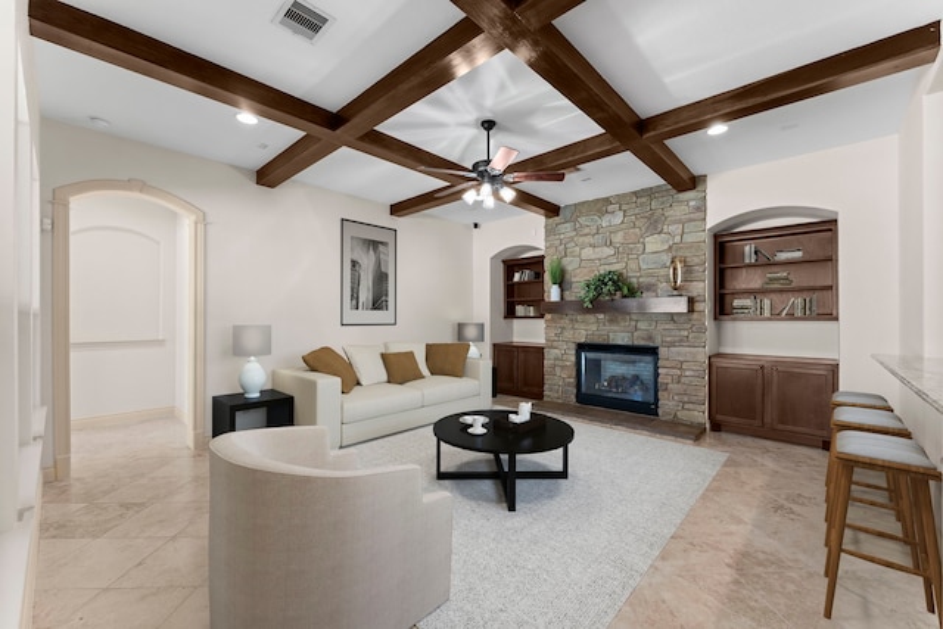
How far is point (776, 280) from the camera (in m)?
4.547
